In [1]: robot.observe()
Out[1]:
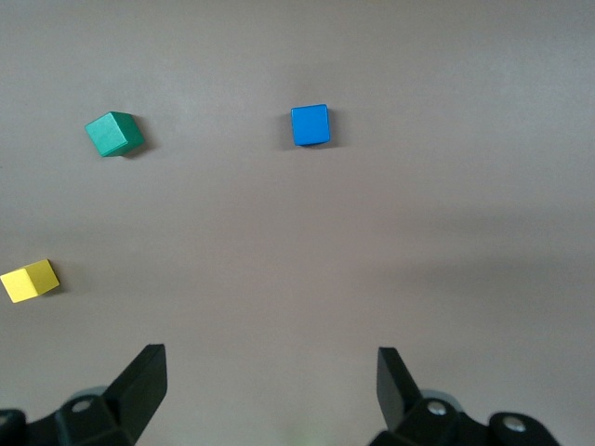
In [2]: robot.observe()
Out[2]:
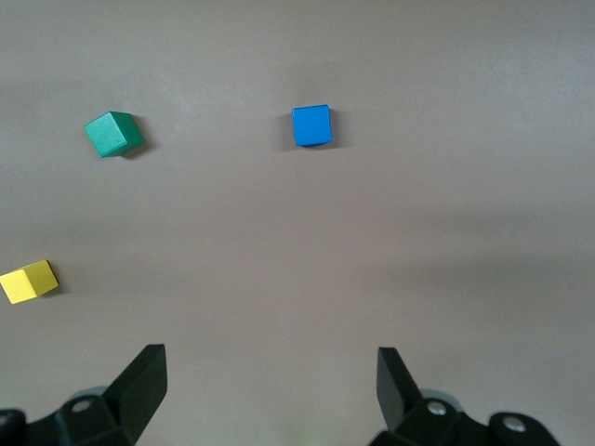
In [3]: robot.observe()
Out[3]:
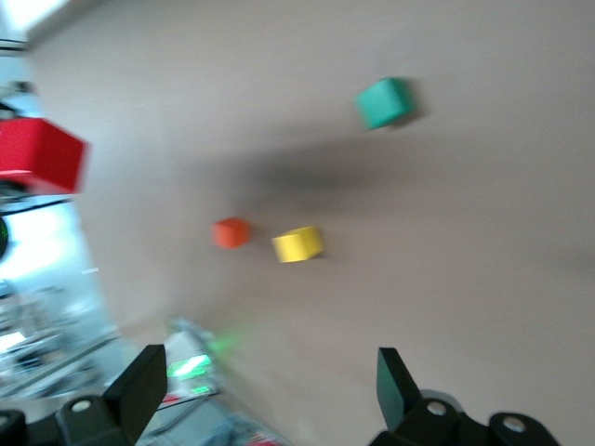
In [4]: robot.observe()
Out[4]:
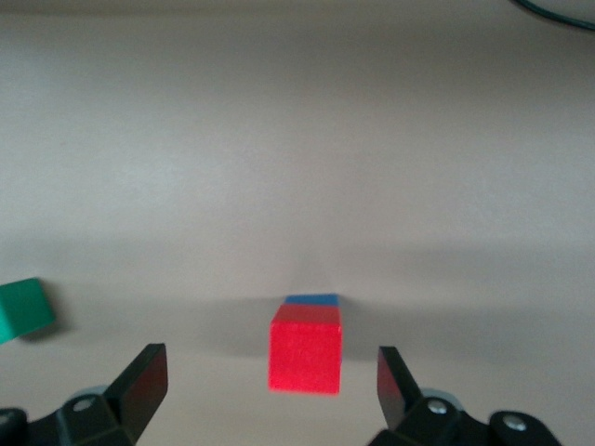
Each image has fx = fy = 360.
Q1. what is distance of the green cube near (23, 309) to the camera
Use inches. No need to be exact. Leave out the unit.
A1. 13

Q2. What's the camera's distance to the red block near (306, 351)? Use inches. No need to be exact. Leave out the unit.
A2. 10

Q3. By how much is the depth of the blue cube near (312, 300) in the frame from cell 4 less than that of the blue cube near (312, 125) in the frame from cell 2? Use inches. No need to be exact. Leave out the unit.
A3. 6

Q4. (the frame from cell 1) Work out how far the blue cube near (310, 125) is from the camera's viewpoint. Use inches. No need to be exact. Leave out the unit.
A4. 19

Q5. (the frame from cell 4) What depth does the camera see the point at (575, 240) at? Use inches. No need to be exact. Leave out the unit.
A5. 13

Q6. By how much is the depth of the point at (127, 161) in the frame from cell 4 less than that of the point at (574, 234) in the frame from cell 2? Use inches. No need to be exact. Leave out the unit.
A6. 7

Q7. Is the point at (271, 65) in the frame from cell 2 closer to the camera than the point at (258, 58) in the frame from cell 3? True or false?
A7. True.

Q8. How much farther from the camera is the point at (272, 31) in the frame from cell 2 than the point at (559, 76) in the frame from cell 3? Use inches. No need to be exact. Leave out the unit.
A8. 5

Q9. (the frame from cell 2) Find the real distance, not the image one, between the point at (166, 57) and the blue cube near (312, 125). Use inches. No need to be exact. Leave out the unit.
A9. 10

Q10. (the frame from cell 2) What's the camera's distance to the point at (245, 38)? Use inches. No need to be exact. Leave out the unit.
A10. 20

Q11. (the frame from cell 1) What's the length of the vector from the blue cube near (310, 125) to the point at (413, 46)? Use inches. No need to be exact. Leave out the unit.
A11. 7

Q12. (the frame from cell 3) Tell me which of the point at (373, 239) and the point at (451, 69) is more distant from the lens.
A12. point at (373, 239)

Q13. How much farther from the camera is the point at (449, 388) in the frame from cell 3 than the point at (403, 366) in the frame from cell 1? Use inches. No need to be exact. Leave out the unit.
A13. 18

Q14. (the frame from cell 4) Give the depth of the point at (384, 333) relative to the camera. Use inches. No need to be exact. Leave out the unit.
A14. 13

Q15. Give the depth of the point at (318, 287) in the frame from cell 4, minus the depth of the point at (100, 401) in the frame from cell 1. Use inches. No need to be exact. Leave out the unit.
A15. 9

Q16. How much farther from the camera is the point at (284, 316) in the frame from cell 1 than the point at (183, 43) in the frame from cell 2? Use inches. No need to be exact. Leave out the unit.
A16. 3

